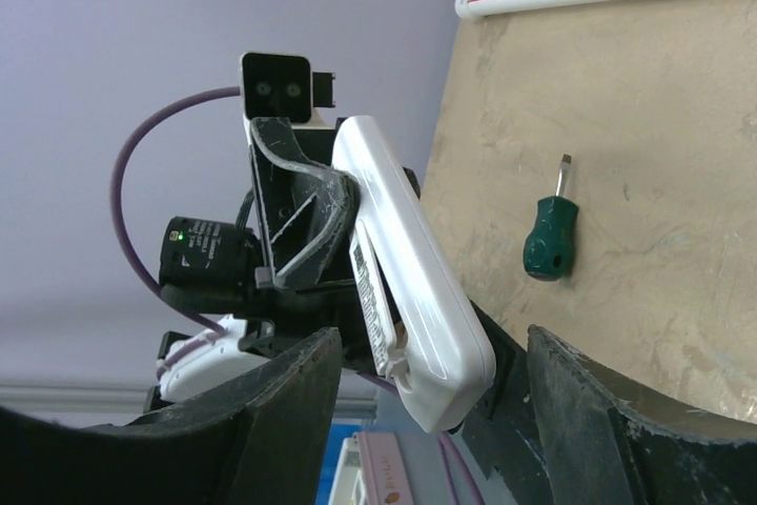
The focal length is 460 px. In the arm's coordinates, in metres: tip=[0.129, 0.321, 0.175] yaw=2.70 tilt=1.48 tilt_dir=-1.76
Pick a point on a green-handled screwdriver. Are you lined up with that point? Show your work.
Green-handled screwdriver: at (548, 255)
Spot straight below the gripper: (431, 339)
Offset right in the picture ≈ -0.101 m (measured in the arm's xy plane; from this camera angle, the point appears right of the landing spot)
Offset up in the picture ≈ 0.107 m
Picture right, in the arm's axes = (cos(yaw), sin(yaw)) = (cos(2.70), sin(2.70)) = (-0.904, 0.427)
Picture up, in the arm's axes = (-sin(yaw), cos(yaw)) = (-0.427, -0.904)
Move = offset right × picture right + offset up × picture up = -0.101 × (-0.904, 0.427) + 0.107 × (-0.427, -0.904) = (0.046, -0.140) m
New position = tip + move = (0.129, 0.321) + (0.046, -0.140) = (0.175, 0.181) m
Length of the move = √(0.046² + (-0.140)²) = 0.147 m
Lined up (within 0.02 m)? 0.147 ≥ 0.02, so no
